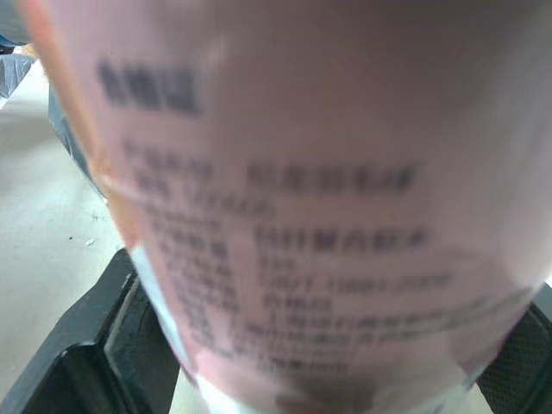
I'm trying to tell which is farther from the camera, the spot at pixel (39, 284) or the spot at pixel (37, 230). My answer is the spot at pixel (37, 230).
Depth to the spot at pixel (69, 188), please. Around 15.9 centimeters.
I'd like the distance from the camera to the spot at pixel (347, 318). Roughly 4.7 centimeters from the viewpoint.
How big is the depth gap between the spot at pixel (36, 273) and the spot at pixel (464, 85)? Just about 8.8 centimeters.
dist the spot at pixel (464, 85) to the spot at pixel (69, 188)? I'd say 17.3 centimeters.
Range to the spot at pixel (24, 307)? Estimated at 11.0 centimeters.
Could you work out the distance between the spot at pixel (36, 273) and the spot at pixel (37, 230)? Straight line: 2.6 centimeters.
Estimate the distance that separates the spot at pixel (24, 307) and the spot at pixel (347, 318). Estimated: 11.4 centimeters.
